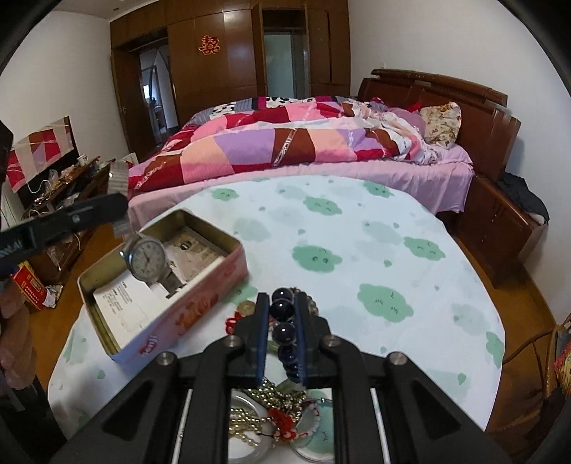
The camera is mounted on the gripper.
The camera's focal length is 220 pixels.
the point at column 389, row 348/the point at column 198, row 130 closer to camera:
the point at column 389, row 348
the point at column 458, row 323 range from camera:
7 inches
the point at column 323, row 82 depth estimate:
100 inches
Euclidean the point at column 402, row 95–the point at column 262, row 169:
69 inches
